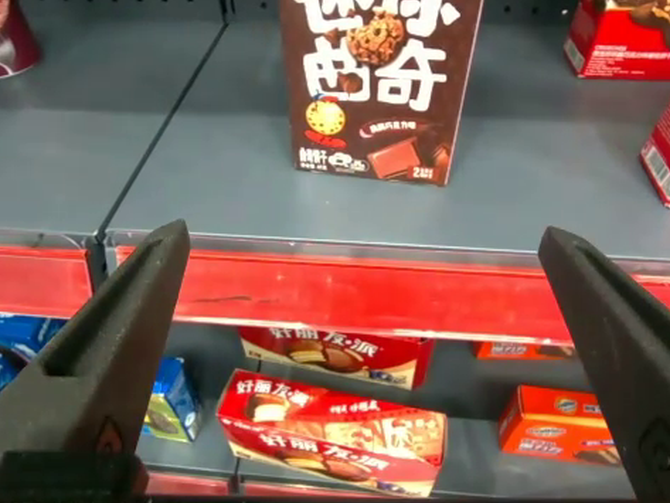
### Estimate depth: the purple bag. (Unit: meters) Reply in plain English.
I can't find the purple bag in this picture.

